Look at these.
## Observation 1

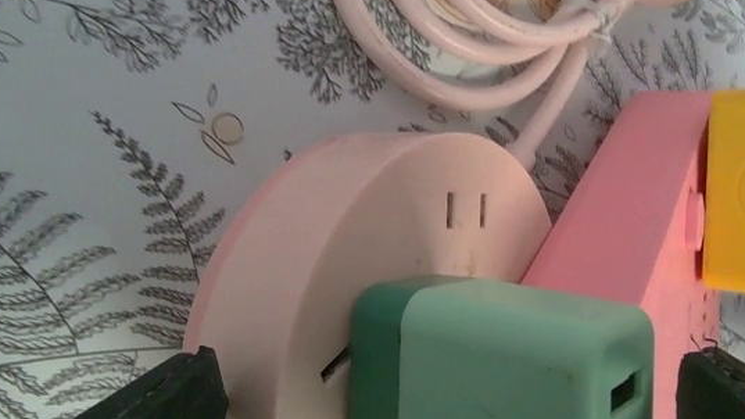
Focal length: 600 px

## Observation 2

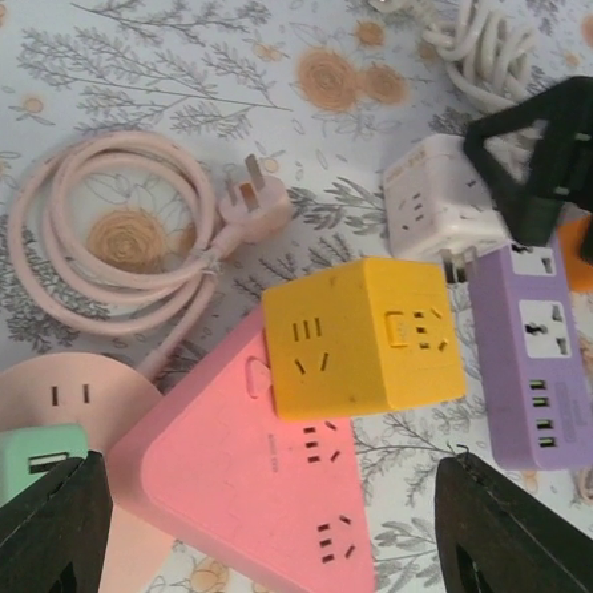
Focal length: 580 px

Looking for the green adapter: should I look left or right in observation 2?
left
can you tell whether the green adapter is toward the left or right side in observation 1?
right
